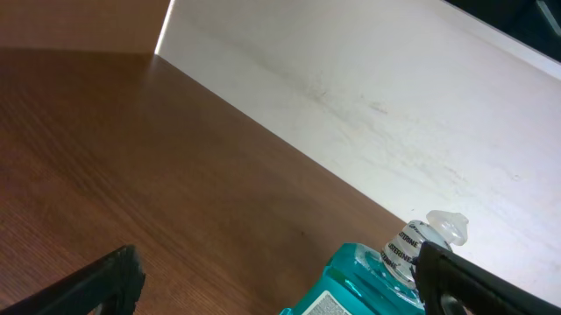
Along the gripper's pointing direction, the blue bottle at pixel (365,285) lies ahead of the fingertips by 6.2 cm.
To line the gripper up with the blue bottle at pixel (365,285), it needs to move 5.7 cm right.
